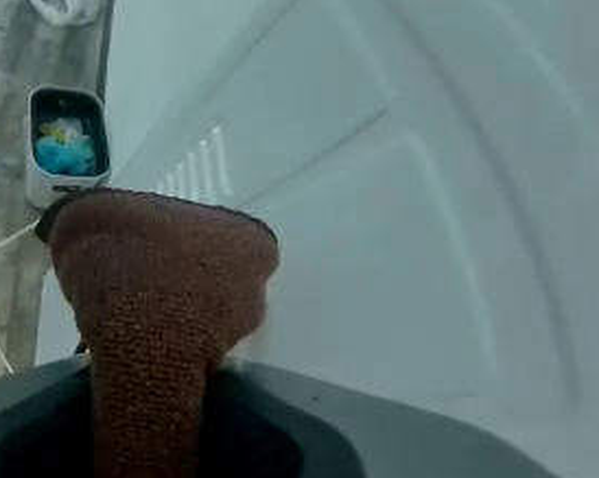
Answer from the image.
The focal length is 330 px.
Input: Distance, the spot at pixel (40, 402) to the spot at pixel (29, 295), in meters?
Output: 0.69 m.
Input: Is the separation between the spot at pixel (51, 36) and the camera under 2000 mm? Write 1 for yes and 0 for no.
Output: 1
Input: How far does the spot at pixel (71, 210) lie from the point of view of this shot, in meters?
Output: 0.08 m.
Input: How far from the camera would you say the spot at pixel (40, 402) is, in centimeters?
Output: 6 cm.
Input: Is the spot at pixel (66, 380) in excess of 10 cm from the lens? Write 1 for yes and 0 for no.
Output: 0
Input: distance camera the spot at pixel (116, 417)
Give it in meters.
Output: 0.07 m.
